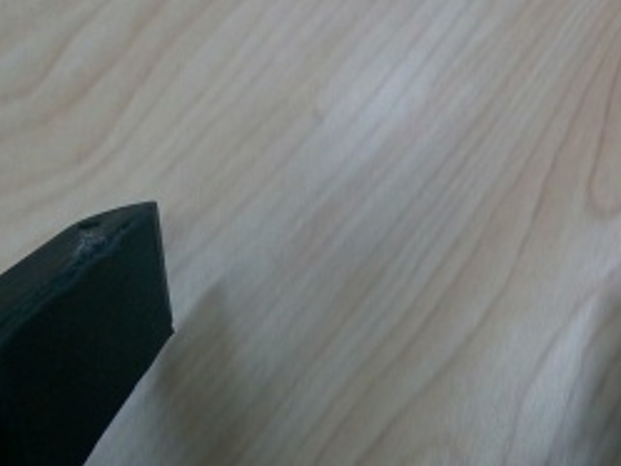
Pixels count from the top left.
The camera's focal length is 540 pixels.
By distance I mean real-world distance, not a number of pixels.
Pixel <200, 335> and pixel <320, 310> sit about 1in from each other.
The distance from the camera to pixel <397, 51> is 5in.
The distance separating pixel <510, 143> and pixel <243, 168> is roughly 2in.
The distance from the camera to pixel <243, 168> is 5in.
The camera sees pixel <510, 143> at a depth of 4in.
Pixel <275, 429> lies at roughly 4in from the camera.
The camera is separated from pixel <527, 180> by 4in.
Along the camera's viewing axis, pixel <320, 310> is 4in out.
